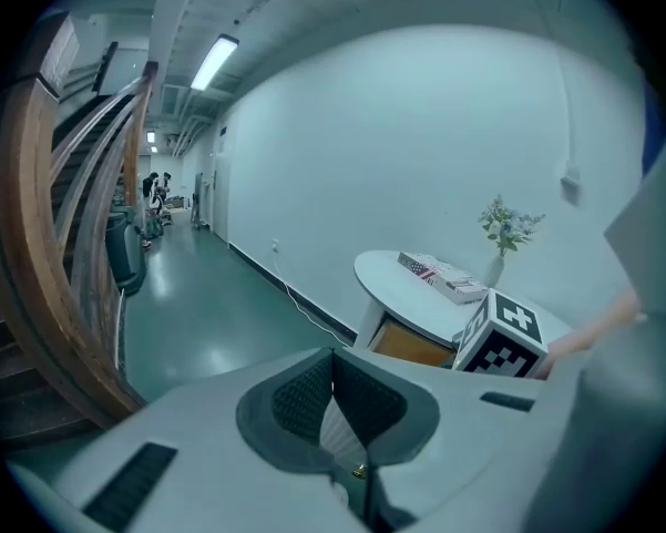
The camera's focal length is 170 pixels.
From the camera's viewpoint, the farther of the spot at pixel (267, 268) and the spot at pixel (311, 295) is the spot at pixel (267, 268).
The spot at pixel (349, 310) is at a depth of 111.0 centimetres.
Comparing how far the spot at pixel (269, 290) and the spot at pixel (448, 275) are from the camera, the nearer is the spot at pixel (448, 275).
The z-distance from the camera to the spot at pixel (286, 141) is 116.4 centimetres.
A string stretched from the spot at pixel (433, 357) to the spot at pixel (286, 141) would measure 163.4 centimetres.
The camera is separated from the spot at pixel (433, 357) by 37.8 centimetres.
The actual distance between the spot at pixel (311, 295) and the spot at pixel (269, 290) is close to 48.5 centimetres.
